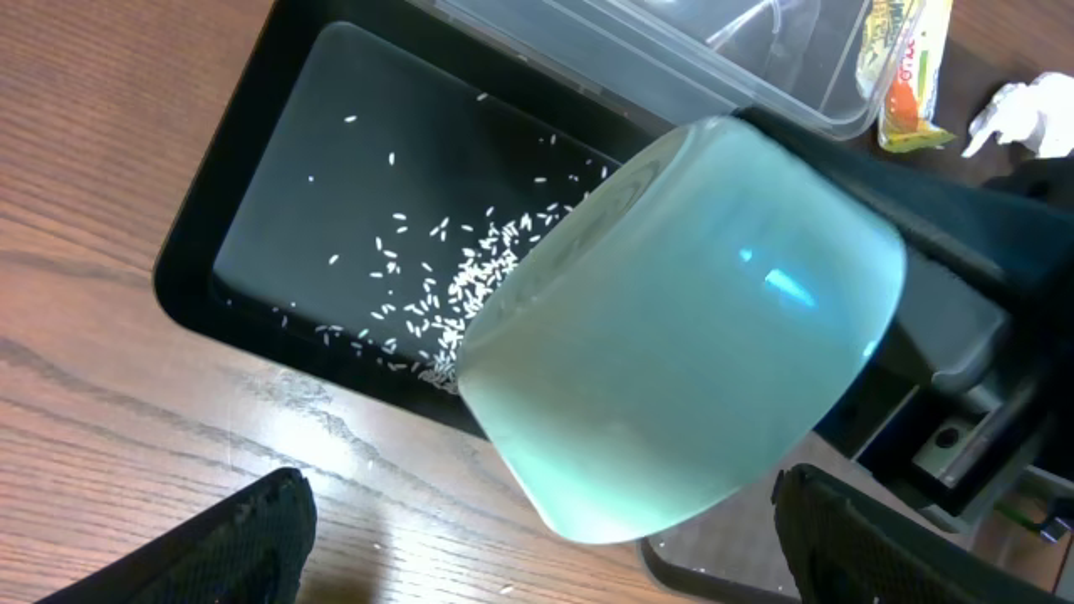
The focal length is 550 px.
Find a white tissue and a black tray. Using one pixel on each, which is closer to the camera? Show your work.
White tissue: at (1027, 114), depth ≈ 38.0 cm
Black tray: at (244, 265), depth ≈ 29.3 cm
Depths: 29.3 < 38.0
Closer: black tray
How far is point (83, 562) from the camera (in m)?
0.29
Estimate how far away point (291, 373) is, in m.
0.30
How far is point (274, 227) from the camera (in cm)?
29.5
